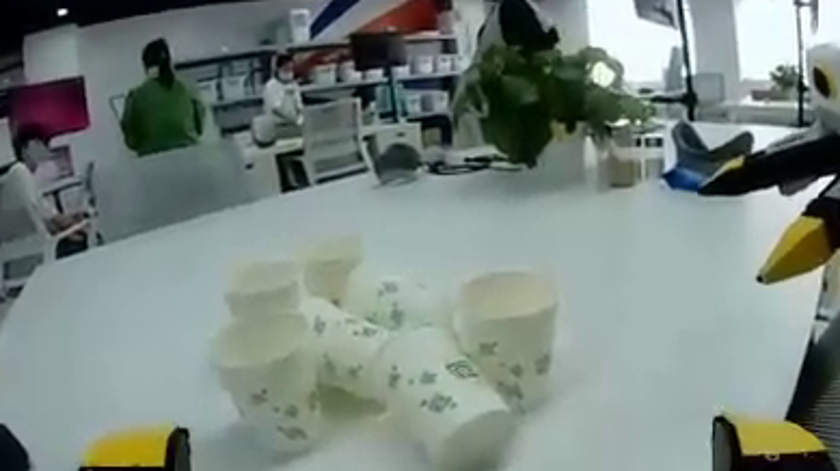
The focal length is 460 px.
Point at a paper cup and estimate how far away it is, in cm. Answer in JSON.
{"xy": [508, 312], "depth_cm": 27.3}
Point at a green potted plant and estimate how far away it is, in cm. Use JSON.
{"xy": [532, 98], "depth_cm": 82.6}
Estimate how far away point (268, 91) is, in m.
4.01
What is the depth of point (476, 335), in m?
0.28
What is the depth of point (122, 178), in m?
0.96
